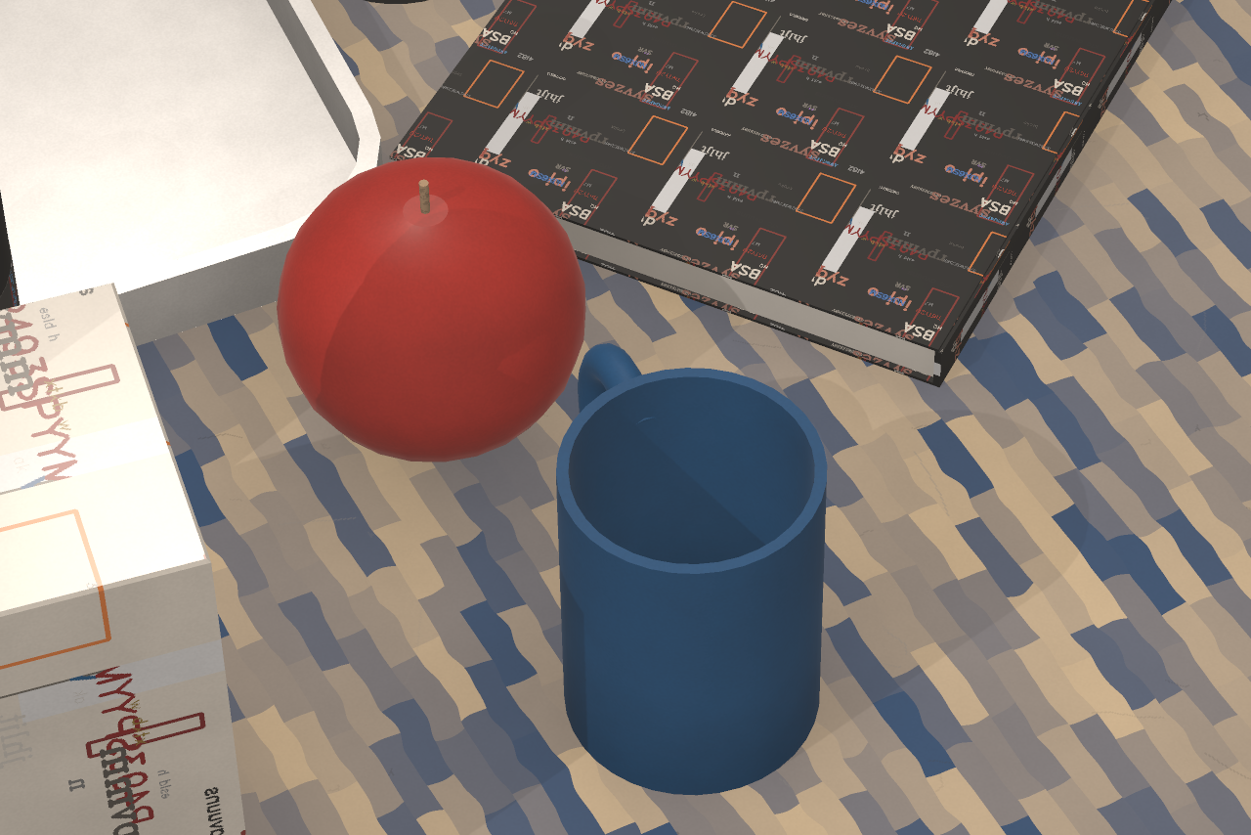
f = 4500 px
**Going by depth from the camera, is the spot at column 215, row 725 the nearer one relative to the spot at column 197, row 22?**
Yes.

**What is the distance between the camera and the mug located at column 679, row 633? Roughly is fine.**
~1.09m.

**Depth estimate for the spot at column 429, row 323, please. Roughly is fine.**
~1.16m.

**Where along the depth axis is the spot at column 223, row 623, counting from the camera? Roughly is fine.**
~1.18m.

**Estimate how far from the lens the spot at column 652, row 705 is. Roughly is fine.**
~1.11m.

